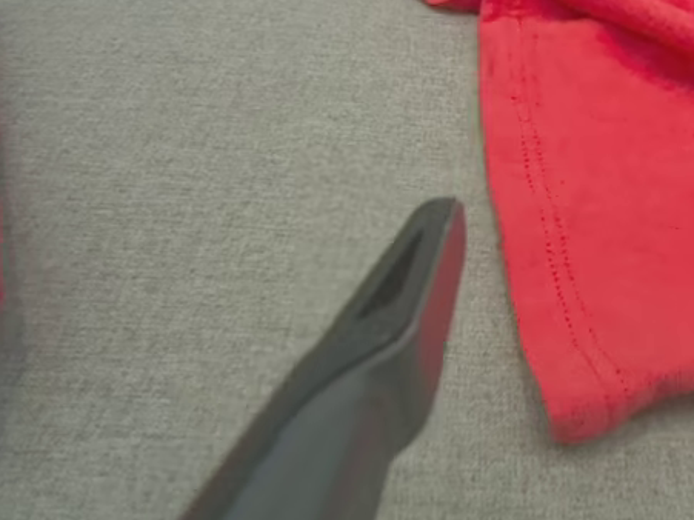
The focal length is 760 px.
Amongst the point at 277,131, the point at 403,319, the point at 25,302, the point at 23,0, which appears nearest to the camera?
the point at 403,319

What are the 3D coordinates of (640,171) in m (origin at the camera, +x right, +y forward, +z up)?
(0.090, 0.223, 0.027)

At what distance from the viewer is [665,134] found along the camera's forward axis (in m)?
0.234

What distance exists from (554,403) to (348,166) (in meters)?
0.106

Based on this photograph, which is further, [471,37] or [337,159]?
[471,37]

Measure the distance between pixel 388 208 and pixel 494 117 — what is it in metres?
0.051

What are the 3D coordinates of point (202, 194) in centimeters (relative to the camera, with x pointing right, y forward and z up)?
(-4.0, 23.8, 2.0)

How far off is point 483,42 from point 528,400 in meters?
0.150

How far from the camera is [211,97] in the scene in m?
0.273

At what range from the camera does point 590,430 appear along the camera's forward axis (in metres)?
0.167

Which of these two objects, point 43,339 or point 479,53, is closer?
point 43,339

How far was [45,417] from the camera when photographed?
19.4 centimetres

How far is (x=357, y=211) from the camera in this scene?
0.227 metres

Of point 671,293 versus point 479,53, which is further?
point 479,53

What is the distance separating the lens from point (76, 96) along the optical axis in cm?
28.0

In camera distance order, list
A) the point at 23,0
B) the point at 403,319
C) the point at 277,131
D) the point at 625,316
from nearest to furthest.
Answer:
1. the point at 403,319
2. the point at 625,316
3. the point at 277,131
4. the point at 23,0

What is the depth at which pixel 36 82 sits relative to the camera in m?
0.288

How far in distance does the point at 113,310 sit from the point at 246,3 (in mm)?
161

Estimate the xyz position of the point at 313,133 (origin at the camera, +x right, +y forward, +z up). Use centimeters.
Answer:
(-1.0, 25.5, 4.1)

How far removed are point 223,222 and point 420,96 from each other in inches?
3.21

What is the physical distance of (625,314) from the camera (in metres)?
0.183

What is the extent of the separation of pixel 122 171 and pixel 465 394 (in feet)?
0.419

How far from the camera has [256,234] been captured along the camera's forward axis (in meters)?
0.225
